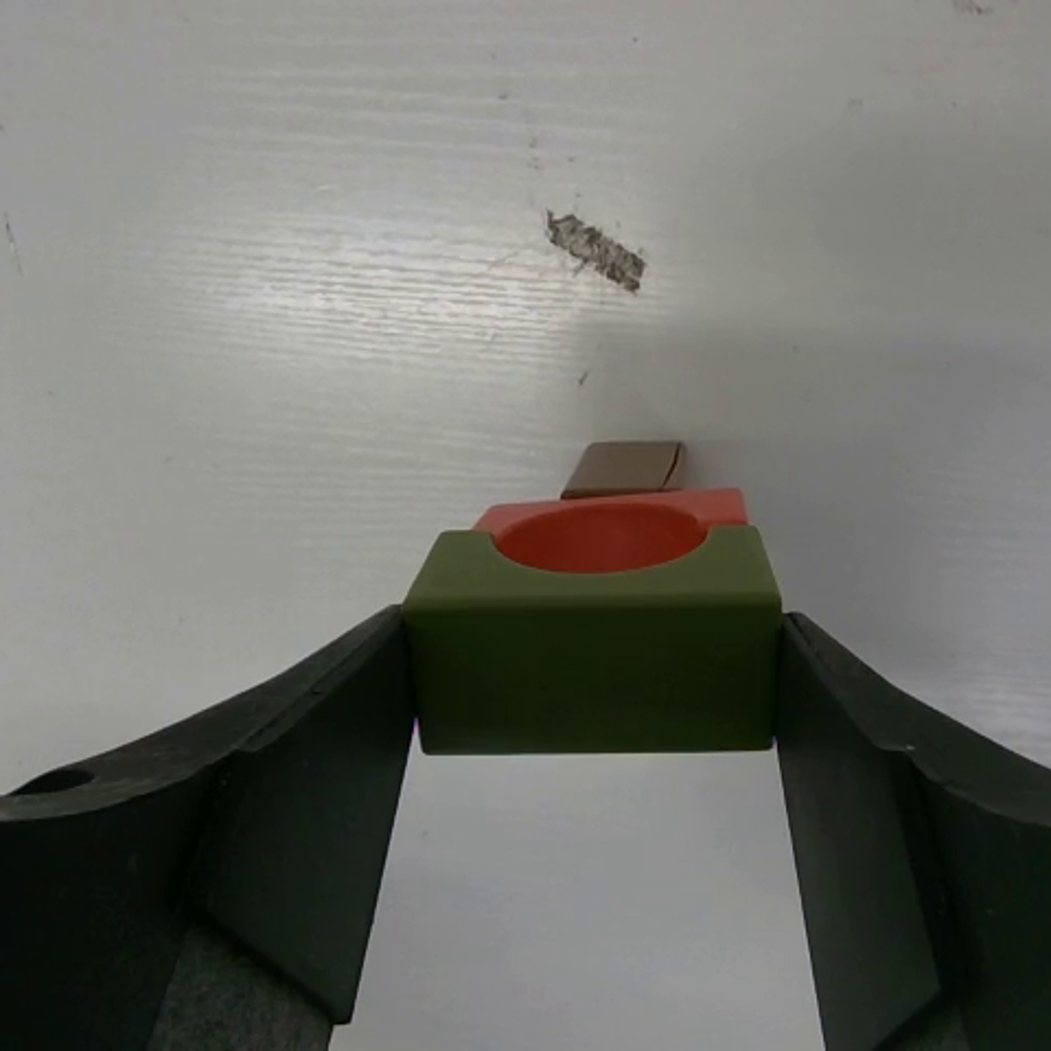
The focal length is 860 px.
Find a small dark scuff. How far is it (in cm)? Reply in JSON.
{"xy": [596, 250], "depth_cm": 24.2}
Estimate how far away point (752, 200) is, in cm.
23.6
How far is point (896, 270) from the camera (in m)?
0.238
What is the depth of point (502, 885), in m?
0.302
